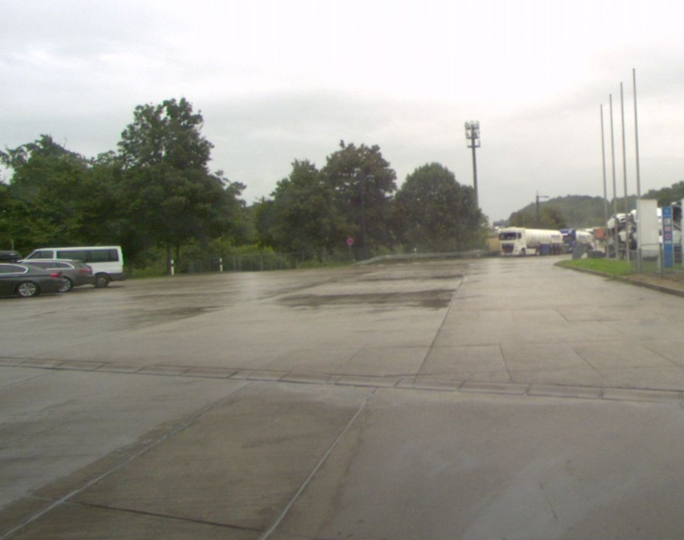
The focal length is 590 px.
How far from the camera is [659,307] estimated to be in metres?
12.4

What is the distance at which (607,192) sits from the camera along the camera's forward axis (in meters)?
33.3

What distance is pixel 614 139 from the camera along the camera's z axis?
30.7m

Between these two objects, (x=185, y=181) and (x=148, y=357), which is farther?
(x=185, y=181)

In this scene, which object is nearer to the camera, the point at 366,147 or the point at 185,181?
the point at 185,181

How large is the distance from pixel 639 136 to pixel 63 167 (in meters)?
37.6

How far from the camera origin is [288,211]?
5672 cm

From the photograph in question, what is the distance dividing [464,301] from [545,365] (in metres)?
9.00

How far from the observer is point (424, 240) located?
65.2 meters

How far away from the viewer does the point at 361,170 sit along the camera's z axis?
65.7m

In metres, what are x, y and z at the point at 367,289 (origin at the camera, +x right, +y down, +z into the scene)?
(1.18, 0.74, 23.21)

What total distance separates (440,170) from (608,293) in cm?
4972

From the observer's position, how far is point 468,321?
12081 millimetres

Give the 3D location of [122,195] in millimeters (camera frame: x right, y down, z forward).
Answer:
(-14113, -5192, 45292)

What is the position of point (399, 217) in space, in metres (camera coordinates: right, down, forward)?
(6.22, -5.30, 60.52)

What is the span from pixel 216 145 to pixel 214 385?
1726 inches

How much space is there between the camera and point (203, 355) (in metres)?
10.2

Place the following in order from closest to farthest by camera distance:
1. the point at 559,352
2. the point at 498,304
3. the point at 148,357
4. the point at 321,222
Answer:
the point at 559,352 < the point at 148,357 < the point at 498,304 < the point at 321,222

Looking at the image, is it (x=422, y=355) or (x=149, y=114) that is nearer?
(x=422, y=355)

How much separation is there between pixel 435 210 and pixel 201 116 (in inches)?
996

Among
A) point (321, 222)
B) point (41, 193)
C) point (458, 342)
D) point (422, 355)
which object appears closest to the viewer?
point (422, 355)

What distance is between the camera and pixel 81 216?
44.9 metres

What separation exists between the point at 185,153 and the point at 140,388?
4024 cm
